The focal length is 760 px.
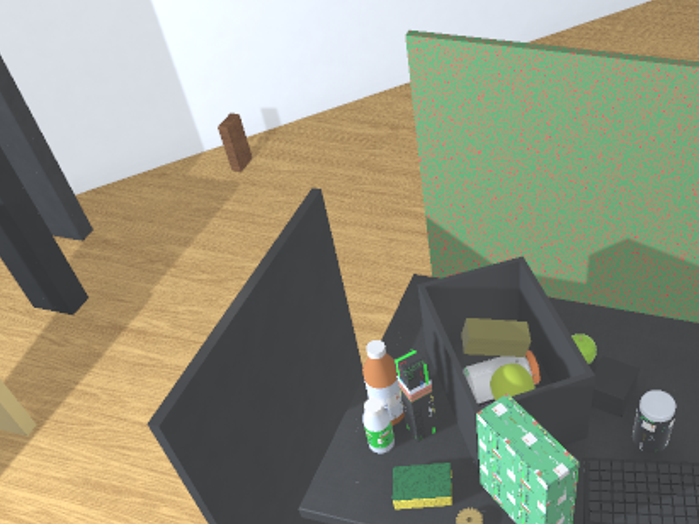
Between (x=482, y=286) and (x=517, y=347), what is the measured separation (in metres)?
0.140

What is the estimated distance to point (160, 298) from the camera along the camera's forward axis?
2744 mm

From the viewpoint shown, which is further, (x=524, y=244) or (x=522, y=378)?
(x=524, y=244)

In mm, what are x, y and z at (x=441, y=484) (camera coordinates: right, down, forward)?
(144, 355, 1183)

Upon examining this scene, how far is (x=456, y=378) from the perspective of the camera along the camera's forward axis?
118.8cm

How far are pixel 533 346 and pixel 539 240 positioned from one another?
276mm

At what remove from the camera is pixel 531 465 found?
99.5cm

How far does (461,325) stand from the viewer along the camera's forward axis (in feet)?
4.637

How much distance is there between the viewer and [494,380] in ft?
3.925

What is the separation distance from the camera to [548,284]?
164.3 cm

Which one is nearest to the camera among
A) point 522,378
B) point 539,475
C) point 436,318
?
point 539,475

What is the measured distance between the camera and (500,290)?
137.5 centimetres

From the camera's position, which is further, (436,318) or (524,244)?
(524,244)

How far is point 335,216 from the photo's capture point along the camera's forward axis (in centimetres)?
294.2

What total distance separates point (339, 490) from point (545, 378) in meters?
0.418

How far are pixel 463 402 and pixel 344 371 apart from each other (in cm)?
66.5

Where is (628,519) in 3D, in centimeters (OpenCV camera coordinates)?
(42.7, 39.9, 109.3)
